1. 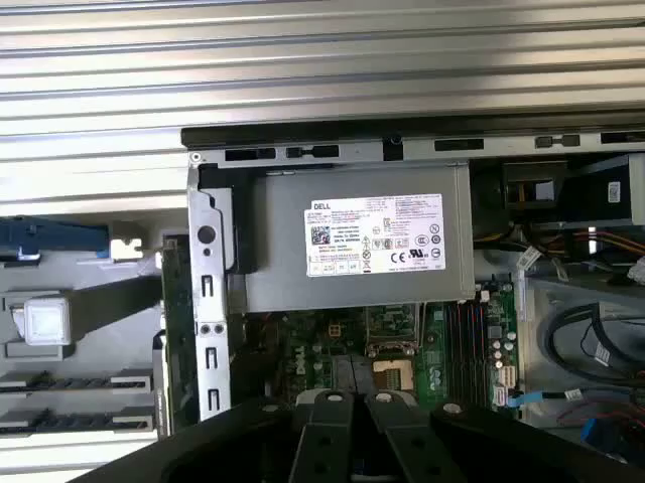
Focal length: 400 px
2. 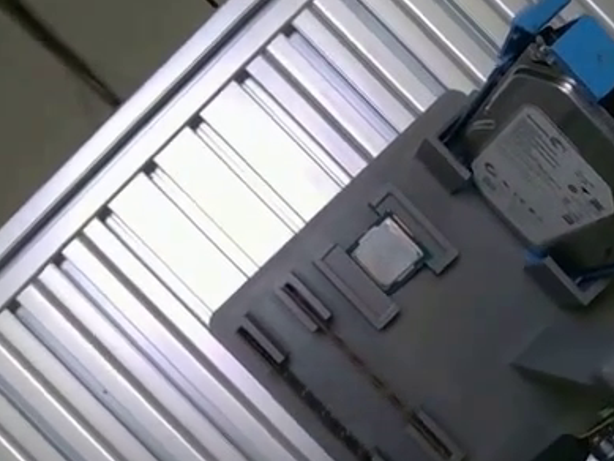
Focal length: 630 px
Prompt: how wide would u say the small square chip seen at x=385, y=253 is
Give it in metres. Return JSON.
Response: {"estimate_m": 0.034}

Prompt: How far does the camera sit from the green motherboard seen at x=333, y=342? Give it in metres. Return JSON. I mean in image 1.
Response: {"estimate_m": 0.367}

